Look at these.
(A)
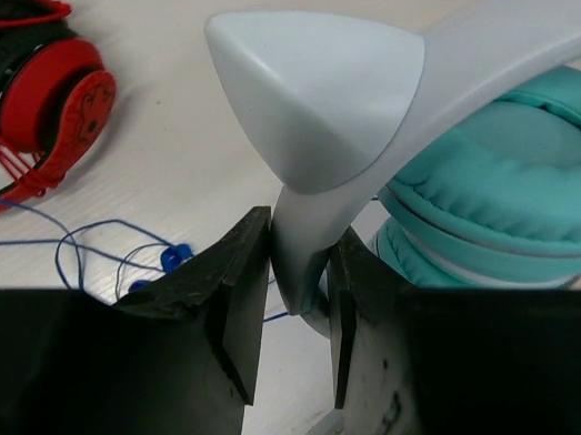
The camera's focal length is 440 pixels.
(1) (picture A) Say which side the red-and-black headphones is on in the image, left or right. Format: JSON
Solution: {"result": "left"}
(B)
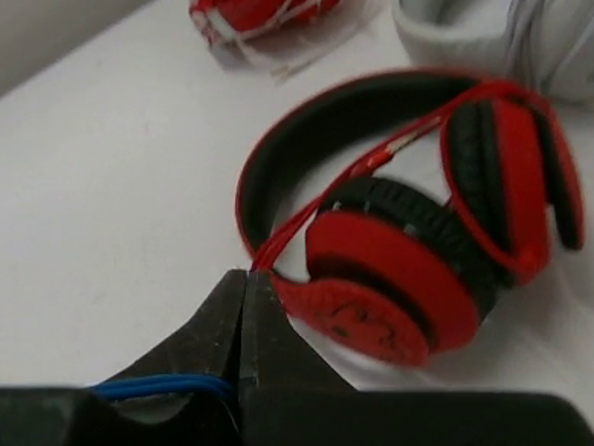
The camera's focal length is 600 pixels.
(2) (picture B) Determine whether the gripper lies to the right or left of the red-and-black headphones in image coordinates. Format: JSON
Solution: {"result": "left"}
